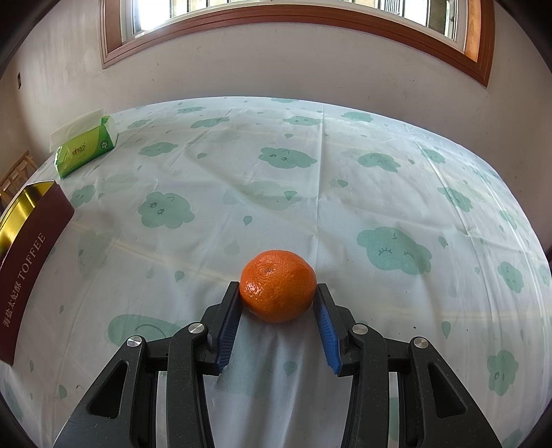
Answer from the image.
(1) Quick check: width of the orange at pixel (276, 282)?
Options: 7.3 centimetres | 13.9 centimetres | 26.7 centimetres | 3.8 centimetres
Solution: 3.8 centimetres
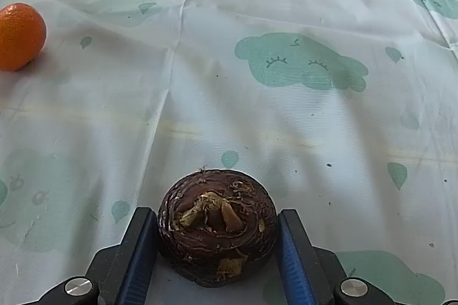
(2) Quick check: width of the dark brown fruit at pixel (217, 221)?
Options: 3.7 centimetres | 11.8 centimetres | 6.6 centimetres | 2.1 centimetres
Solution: 3.7 centimetres
